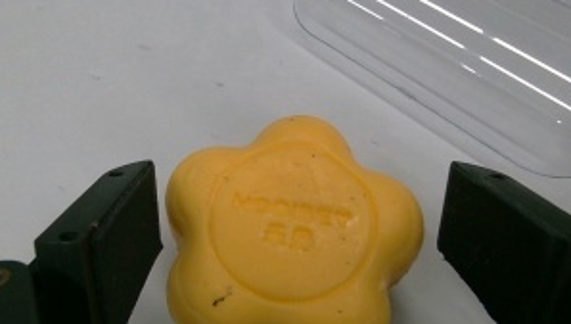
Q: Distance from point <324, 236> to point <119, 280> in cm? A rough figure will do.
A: 4
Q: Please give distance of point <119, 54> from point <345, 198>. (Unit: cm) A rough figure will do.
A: 11
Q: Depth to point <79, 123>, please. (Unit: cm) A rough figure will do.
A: 14
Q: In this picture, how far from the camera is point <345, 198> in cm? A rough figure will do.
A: 10
